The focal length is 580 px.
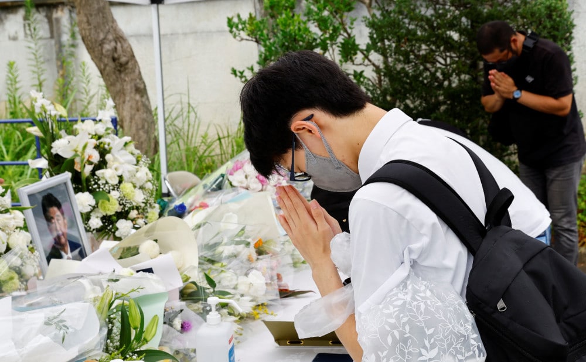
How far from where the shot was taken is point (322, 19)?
16.0ft

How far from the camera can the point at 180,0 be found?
3496 mm

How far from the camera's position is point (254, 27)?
5098 millimetres

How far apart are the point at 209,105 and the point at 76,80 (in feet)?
5.66

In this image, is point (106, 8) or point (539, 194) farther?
point (106, 8)

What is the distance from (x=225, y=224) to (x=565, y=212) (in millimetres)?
2593

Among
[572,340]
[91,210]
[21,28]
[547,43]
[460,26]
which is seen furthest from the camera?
[21,28]

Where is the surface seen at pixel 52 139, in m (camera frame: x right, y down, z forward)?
(-0.86, -0.15, 2.07)

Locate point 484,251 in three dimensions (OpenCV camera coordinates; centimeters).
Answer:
(36, 13, 108)

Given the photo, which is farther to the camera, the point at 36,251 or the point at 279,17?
the point at 279,17

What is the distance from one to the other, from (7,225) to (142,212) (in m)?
0.67

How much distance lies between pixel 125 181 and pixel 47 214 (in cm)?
44

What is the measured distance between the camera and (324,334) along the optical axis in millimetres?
1292

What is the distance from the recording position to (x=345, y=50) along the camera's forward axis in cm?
491

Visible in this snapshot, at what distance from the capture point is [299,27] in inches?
189

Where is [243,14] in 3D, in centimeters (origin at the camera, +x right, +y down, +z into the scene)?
(-54, -182, 634)

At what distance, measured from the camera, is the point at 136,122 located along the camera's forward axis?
545cm

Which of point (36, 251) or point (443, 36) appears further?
point (443, 36)

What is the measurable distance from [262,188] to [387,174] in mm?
1534

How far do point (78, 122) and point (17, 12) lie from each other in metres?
5.78

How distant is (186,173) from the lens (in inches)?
135

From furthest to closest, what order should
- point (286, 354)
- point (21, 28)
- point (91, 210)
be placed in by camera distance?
1. point (21, 28)
2. point (91, 210)
3. point (286, 354)

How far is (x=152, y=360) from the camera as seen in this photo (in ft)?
4.11
